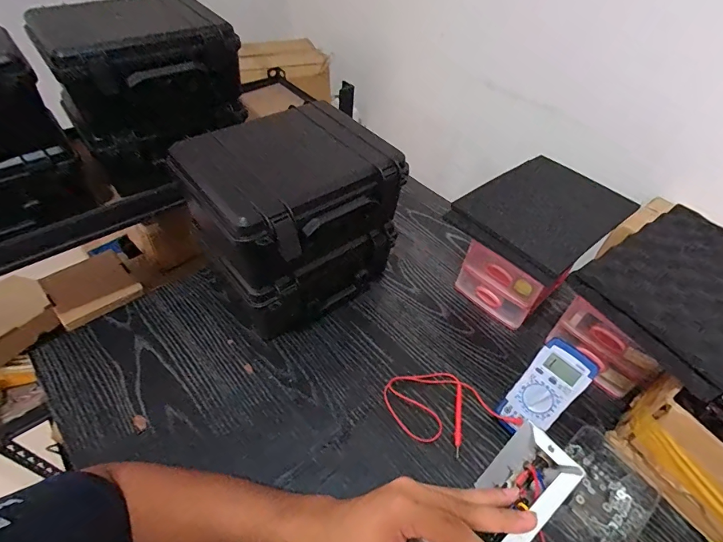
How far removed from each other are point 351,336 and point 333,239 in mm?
166

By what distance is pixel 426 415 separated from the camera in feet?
1.822

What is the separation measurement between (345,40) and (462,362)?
1.475 metres

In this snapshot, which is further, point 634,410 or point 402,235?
point 402,235

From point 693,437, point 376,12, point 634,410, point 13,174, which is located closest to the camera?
point 693,437

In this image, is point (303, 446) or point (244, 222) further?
point (303, 446)

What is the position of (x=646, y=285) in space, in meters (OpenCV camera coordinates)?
(0.358, 0.018, 0.506)

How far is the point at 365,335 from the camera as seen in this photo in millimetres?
643

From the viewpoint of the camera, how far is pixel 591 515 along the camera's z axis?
489mm

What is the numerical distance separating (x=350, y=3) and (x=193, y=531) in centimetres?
169.1

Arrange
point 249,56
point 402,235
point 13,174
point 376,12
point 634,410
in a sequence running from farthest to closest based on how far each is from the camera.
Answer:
point 376,12
point 249,56
point 402,235
point 13,174
point 634,410

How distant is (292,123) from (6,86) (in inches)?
16.31

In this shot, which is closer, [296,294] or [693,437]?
[693,437]

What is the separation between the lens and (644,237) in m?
0.559

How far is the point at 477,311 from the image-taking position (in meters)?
0.704

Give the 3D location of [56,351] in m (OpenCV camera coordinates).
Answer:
(-0.451, 0.120, 0.595)

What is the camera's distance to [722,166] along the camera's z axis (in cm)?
118.0

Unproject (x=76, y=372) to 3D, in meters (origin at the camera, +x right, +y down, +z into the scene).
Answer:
(-0.414, 0.147, 0.585)

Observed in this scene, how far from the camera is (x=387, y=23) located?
161.1 cm

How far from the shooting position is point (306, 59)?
1388 mm

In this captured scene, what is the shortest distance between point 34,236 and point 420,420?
2.115ft

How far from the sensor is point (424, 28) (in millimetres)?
1595

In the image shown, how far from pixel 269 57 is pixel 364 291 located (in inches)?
40.40
